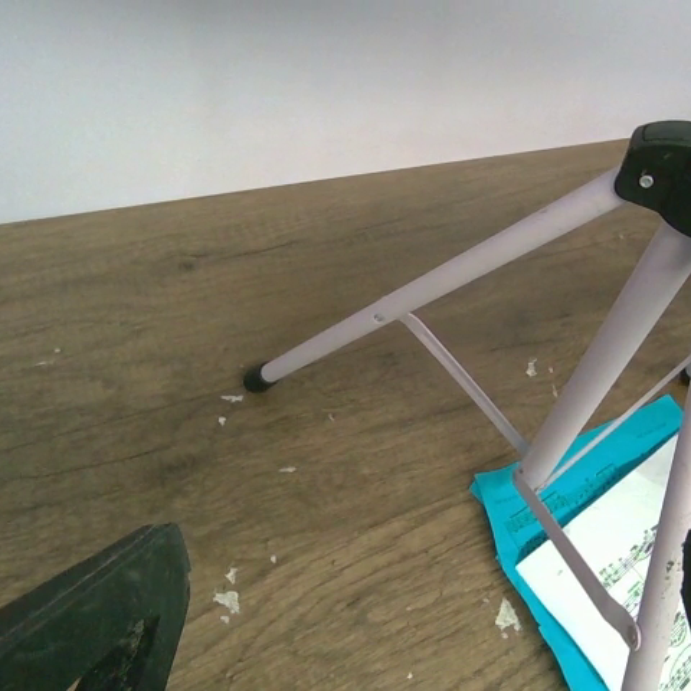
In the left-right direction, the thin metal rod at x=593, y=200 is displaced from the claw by 2.2 inches right.
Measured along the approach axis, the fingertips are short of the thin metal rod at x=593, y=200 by 5.2 inches.
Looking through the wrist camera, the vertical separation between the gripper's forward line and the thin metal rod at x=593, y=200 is 1.4 inches up.
